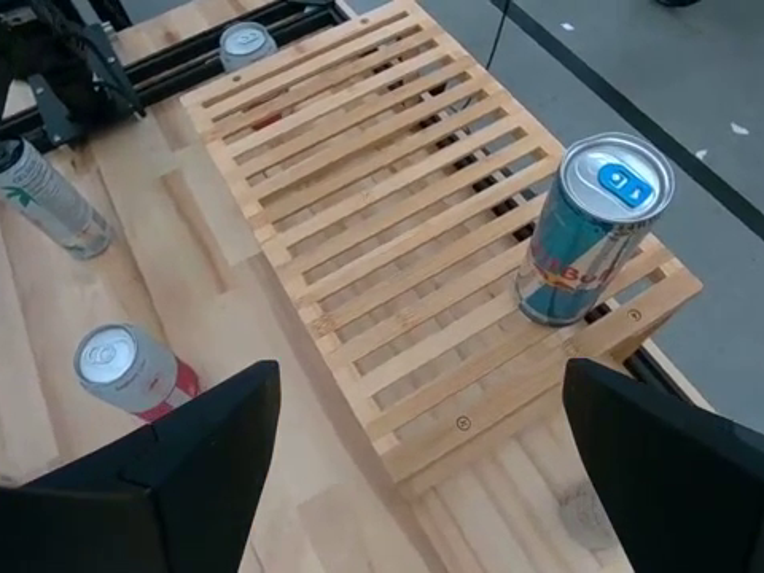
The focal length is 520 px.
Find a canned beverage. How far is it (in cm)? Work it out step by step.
Location: (608, 198)
Edge pixels: (541, 211), (633, 249)
Apparent span = sqrt((633 - 541)**2 + (249 - 211)**2) = 100 px
Real span ~ 4.9 cm
Distance = focal length * real span / apparent span = 520 * 4.9 / 100 = 25.5 cm
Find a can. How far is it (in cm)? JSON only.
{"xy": [10, 166], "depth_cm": 48.0}
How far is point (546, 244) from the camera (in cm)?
27.9
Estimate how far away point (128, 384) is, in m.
0.42
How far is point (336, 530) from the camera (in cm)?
46.3
